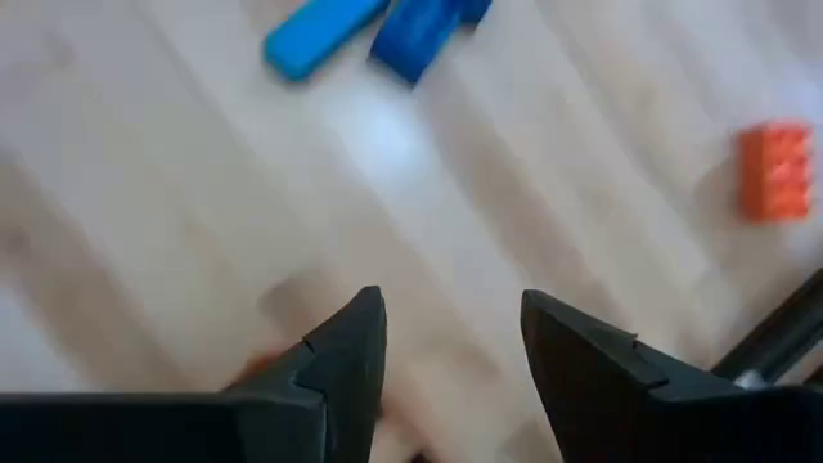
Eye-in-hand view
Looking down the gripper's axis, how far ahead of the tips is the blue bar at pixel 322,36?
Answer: Approximately 15 cm.
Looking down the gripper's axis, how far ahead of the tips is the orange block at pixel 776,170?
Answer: Approximately 17 cm.
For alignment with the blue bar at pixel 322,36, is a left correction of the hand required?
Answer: Yes.
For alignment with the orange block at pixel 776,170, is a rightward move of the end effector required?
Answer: Yes.
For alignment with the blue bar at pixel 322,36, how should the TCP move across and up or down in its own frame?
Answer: Left by 6 cm, up by 8 cm.
